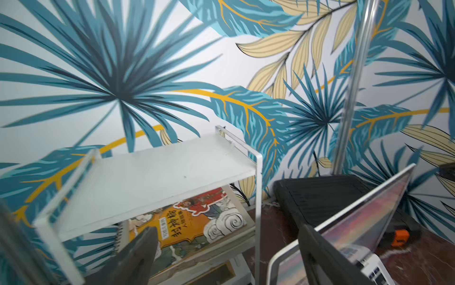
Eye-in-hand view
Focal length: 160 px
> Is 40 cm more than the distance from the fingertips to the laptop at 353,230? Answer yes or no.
yes
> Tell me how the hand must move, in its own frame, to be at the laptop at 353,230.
right: 17.3 cm, down: 11.3 cm, forward: 8.1 cm
